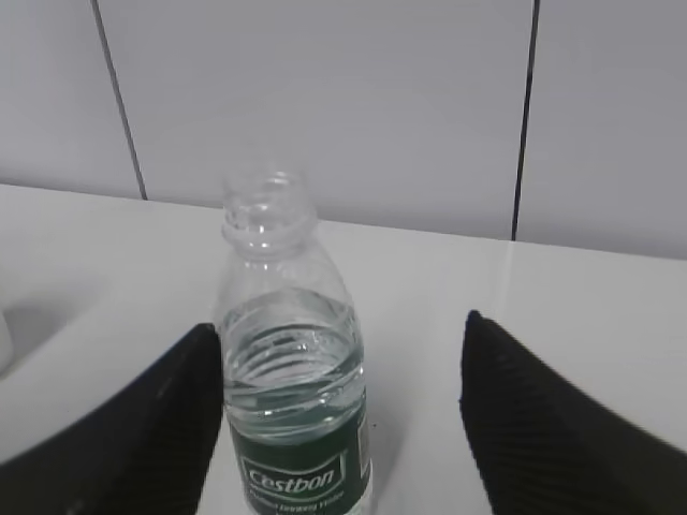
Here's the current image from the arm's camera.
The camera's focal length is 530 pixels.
| approach-axis distance from the fingertips to the bottle at (284,315) | 68 mm |
| gripper lateral delta to the bottle at (284,315) | left 20 mm |
